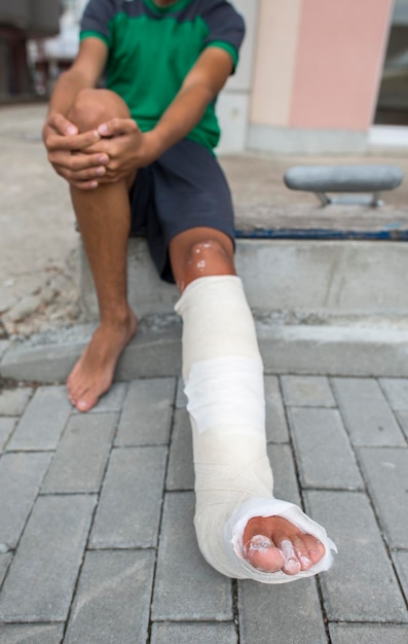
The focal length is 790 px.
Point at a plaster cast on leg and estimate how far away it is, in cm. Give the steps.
Pixel: (231, 428)
Edges: (207, 278), (254, 578)
Size in pixels = sqrt((254 - 207)**2 + (578 - 278)**2) = 304 px
Actual size ~ 36.0 cm
Depth = focal length * actual size / size in pixels = 790 * 36.0 / 304 = 93.6 cm
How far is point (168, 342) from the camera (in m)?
1.270
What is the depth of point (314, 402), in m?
1.215
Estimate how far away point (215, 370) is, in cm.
95.9
